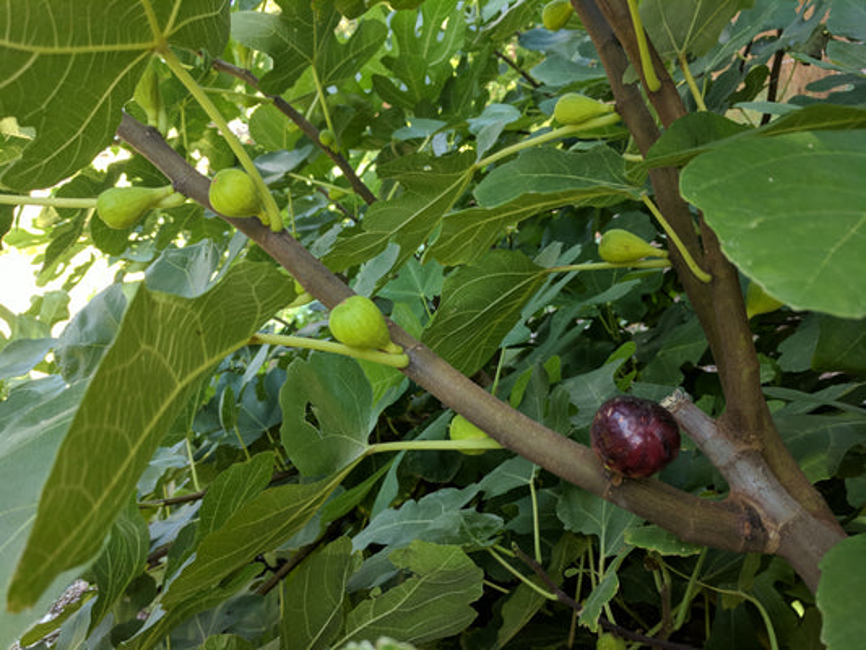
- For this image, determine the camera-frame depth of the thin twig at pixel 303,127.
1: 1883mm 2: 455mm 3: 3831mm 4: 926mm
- 4
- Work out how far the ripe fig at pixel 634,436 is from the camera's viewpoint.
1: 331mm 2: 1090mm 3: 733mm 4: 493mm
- 4
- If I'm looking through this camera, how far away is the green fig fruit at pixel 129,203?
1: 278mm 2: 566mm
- 2
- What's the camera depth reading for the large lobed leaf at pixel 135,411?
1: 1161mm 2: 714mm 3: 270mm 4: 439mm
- 4
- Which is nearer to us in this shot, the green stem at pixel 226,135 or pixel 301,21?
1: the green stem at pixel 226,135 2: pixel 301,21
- 1
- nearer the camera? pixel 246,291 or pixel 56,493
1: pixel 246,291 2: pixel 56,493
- 2
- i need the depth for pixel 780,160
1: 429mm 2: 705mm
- 1
